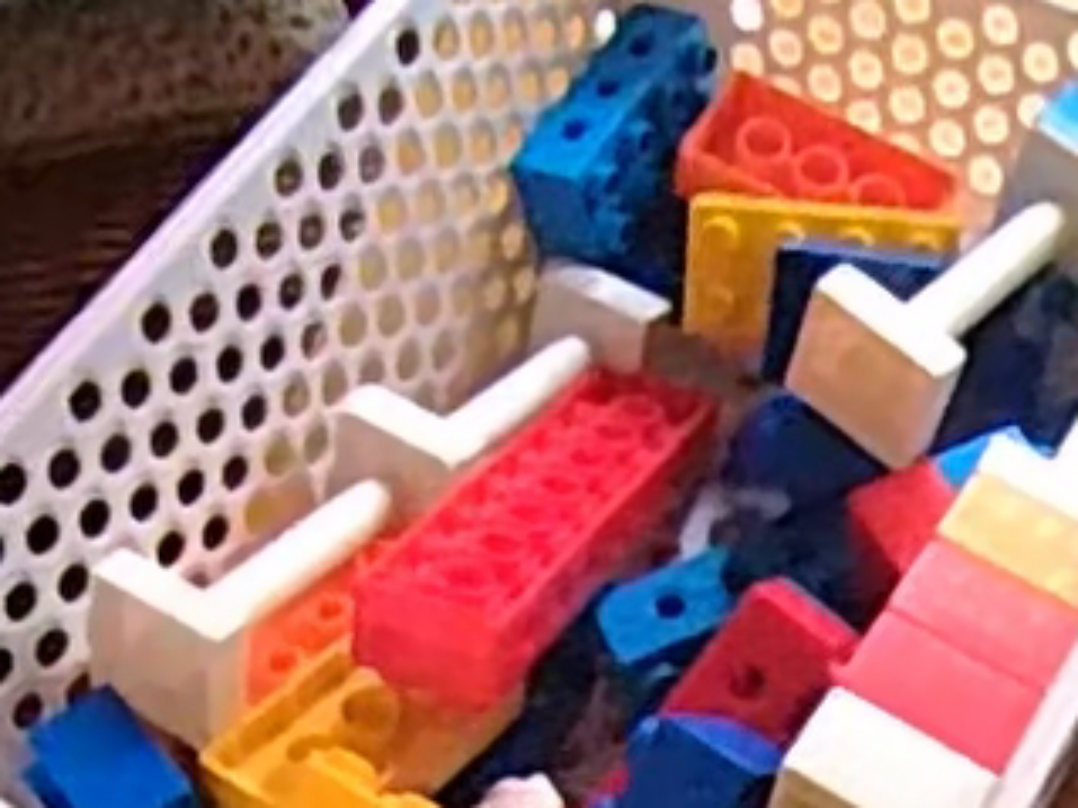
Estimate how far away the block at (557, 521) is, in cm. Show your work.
Opposite edges: (666, 377), (392, 686)
Real size: about 8.8 cm
Apparent size = sqrt((666 - 392)^2 + (686 - 377)^2) = 413 px
Focal length: about 2180 px
Distance from the camera = focal length * real size / apparent size = 2180 * 8.8 / 413 = 46.5 cm
